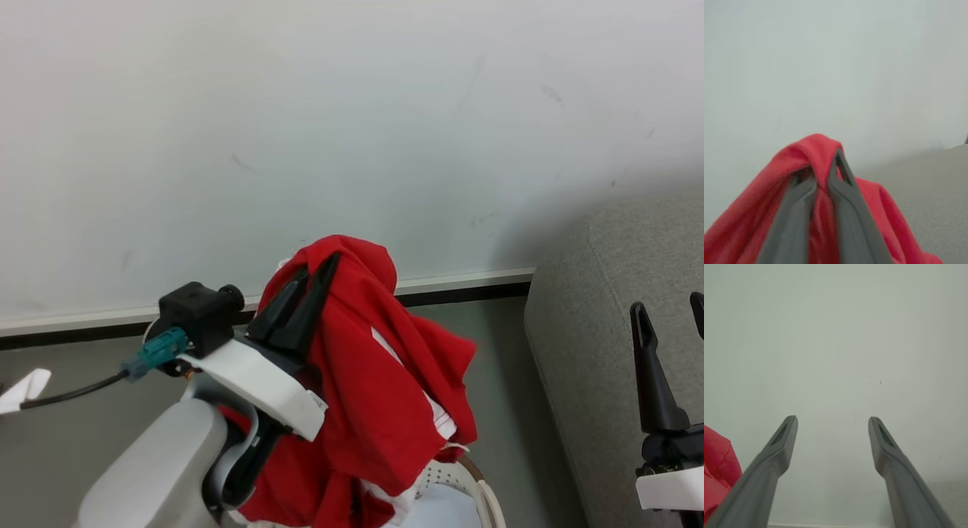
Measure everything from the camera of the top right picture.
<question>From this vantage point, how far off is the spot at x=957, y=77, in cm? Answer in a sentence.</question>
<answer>It's 110.8 centimetres away.</answer>
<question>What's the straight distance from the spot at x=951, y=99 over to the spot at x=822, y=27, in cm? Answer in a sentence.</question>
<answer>It comes to 87.3 centimetres.</answer>
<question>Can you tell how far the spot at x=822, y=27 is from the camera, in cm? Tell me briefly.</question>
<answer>Approximately 54.3 centimetres.</answer>
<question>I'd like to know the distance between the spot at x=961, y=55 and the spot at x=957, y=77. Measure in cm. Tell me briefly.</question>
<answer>Straight line: 10.9 centimetres.</answer>
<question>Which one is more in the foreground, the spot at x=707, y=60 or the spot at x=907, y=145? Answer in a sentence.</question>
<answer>The spot at x=707, y=60 sits closer.</answer>
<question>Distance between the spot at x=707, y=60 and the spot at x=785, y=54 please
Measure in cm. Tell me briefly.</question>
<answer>Somewhere around 16.9 centimetres.</answer>
